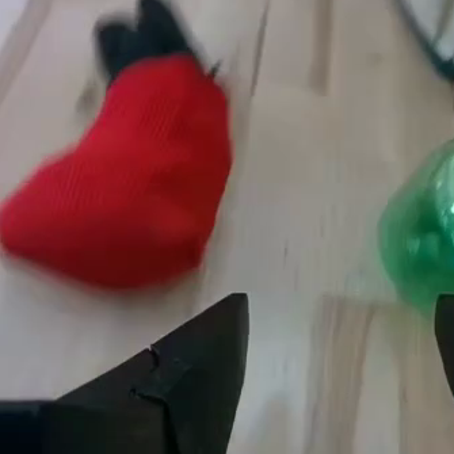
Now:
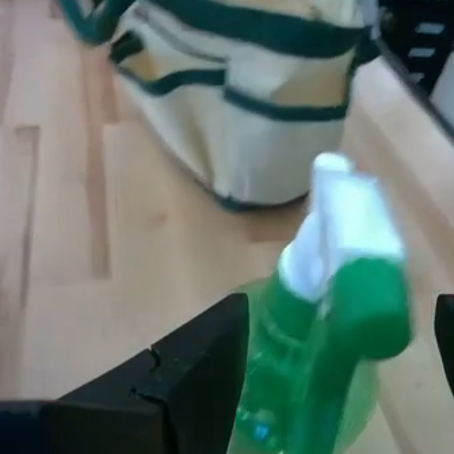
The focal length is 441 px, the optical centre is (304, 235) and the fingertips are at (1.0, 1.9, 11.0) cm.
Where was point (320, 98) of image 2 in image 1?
out of view
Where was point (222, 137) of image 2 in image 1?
out of view
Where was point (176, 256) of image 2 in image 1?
[386, 99]
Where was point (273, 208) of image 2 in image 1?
out of view
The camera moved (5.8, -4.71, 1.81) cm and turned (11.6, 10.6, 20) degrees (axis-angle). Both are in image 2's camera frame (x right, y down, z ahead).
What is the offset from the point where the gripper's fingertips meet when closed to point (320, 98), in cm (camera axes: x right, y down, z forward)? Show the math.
Same point in image 1: out of view, so can't triangulate
Estimated depth ≈ 23.4 cm
Right of the camera = (x - centre x) · depth / focal length = (320 - 304) · 23.4 / 441 = 0.8 cm
Down from the camera = (y - centre y) · depth / focal length = (98 - 235) · 23.4 / 441 = -7.3 cm
From the fingertips = (right, down, depth) - fingertips = (0.8, -7.3, 23.4) - (1.0, 1.9, 11.0) = (-0.2, -9.2, 12.4) cm
Between the fingers? no
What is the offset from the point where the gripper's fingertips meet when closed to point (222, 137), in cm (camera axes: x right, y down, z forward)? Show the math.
Same point in image 1: out of view, so can't triangulate
Estimated depth ≈ 25.2 cm
Right of the camera = (x - centre x) · depth / focal length = (222 - 304) · 25.2 / 441 = -4.7 cm
Down from the camera = (y - centre y) · depth / focal length = (137 - 235) · 25.2 / 441 = -5.6 cm
From the fingertips = (right, down, depth) - fingertips = (-4.7, -5.6, 25.2) - (1.0, 1.9, 11.0) = (-5.7, -7.5, 14.2) cm
Between the fingers? no
